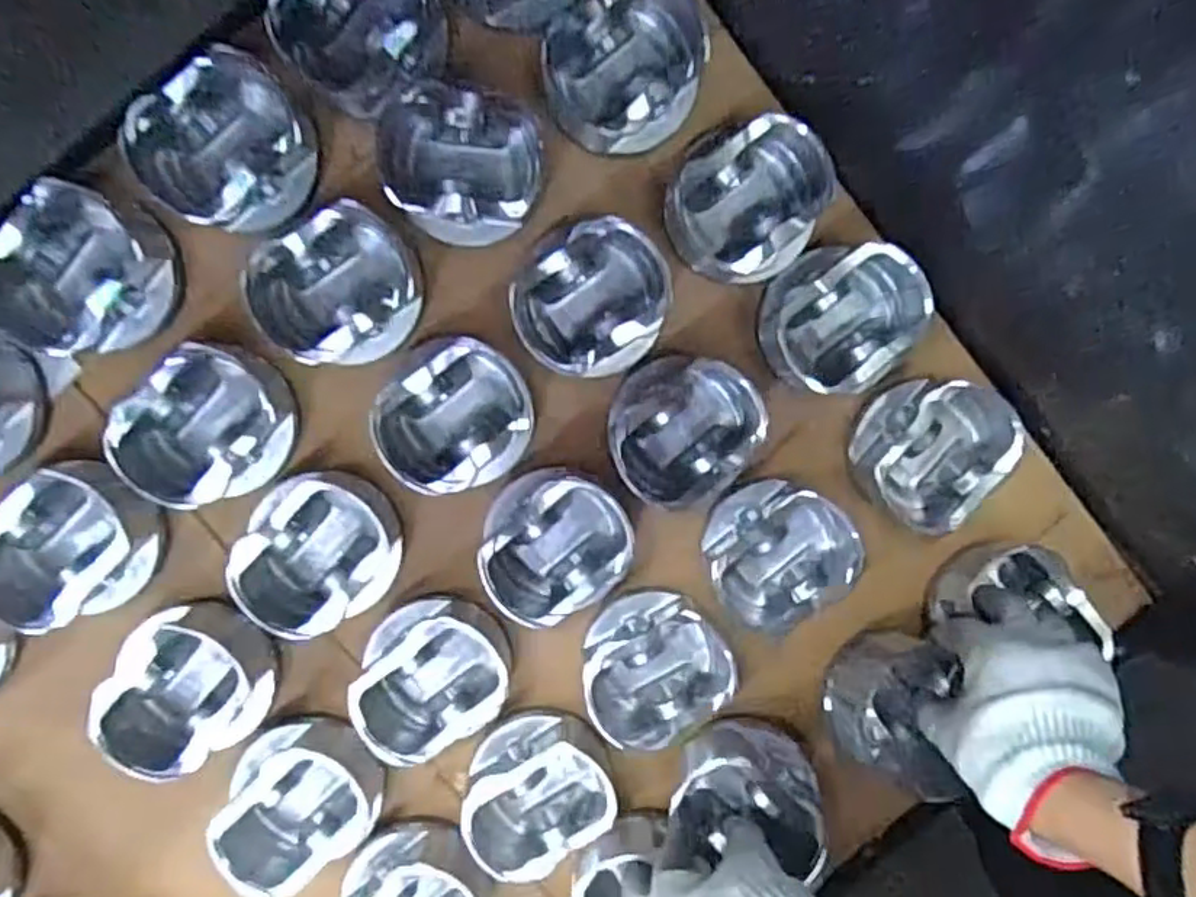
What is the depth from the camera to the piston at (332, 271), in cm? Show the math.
Edge pixels: (264, 336), (411, 249)
Actual size parallel to the image plane ≈ 10.4 cm
Size in pixels = √((411 - 264)² + (336 - 249)²) = 171 px
Focal length ≈ 820 px
Distance = focal length × actual size / size in pixels = 820 × 10.4 / 171 = 49.9 cm
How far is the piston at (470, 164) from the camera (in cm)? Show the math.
Edge pixels: (377, 165), (544, 165)
Actual size parallel to the image plane ≈ 10.0 cm
Size in pixels = 544 - 377 = 167 px
Distance = focal length × actual size / size in pixels = 820 × 10.0 / 167 = 49.1 cm
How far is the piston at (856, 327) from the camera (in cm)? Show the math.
Edge pixels: (757, 317), (932, 317)
Actual size parallel to the image plane ≈ 10.8 cm
Size in pixels = 932 - 757 = 175 px
Distance = focal length × actual size / size in pixels = 820 × 10.8 / 175 = 50.6 cm
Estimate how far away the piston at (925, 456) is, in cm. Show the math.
Edge pixels: (991, 387), (879, 504)
Actual size parallel to the image plane ≈ 10.3 cm
Size in pixels = √((991 - 879)² + (504 - 387)²) = 162 px
Distance = focal length × actual size / size in pixels = 820 × 10.3 / 162 = 52.1 cm
